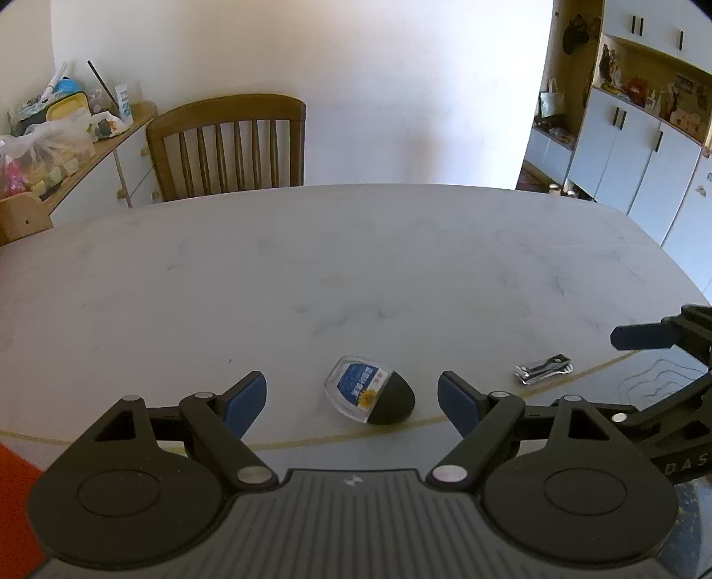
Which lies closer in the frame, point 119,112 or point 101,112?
point 101,112

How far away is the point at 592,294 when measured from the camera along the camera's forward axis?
0.279 meters

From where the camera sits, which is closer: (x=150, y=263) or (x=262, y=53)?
(x=150, y=263)

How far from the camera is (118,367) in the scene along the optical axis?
198mm

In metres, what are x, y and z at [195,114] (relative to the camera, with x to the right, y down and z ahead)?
(-0.430, -0.497, 0.735)

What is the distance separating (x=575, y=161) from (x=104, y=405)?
2.765 m

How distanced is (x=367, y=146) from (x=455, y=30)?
49.1 cm

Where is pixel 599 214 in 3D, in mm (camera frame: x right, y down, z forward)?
(395, -132, 414)

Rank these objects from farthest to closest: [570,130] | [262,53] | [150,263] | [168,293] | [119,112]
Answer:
[570,130] → [262,53] → [119,112] → [150,263] → [168,293]

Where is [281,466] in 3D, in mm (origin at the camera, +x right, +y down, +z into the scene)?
(-40, 94, 165)

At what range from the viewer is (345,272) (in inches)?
11.08

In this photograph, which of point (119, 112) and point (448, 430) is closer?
point (448, 430)

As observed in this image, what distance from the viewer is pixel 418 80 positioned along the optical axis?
0.853m

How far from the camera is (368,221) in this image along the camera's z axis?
0.339m

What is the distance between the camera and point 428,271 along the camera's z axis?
288 mm

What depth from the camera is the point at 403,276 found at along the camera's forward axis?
0.922 feet

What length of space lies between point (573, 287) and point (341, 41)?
0.876m

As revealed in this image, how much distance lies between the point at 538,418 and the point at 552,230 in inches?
13.95

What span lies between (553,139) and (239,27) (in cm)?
243.9

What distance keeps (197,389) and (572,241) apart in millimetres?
426

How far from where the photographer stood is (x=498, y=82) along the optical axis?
2.872 ft

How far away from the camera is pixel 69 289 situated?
0.822ft

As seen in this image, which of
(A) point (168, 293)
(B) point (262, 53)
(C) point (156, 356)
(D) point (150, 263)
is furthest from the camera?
(B) point (262, 53)
